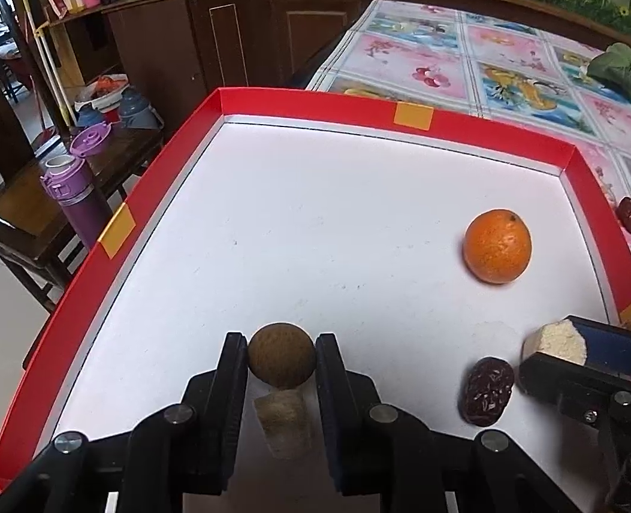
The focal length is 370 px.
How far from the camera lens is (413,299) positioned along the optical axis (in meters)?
0.158

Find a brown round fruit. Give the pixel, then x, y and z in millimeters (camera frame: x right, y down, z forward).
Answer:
[282,352], at (-10, 30, 114)

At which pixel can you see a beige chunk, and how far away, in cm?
[282,424], 11.1 cm

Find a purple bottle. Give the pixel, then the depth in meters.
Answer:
(75, 196), 0.390 meters

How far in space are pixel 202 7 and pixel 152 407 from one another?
4.637 ft

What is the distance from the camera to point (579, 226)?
7.60 inches

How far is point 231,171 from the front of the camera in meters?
0.212

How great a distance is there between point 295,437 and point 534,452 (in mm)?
97

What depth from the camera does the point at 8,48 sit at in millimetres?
2048

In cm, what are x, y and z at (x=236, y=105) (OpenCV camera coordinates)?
(-5.3, -10.5, 23.7)

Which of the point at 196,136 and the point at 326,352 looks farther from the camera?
the point at 196,136

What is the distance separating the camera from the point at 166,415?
0.075 meters

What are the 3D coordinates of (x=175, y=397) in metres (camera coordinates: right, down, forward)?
(-0.053, 0.055, 0.127)

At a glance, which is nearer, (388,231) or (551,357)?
(551,357)

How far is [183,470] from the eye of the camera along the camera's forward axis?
6.5 cm

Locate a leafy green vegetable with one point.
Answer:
[627, 73]

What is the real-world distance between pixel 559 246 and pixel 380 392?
141mm

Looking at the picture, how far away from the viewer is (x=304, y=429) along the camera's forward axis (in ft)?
0.372

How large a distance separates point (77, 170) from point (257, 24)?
1172 mm

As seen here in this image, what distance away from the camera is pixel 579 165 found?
0.656ft

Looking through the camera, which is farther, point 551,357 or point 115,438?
point 551,357

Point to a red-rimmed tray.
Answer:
(315, 100)
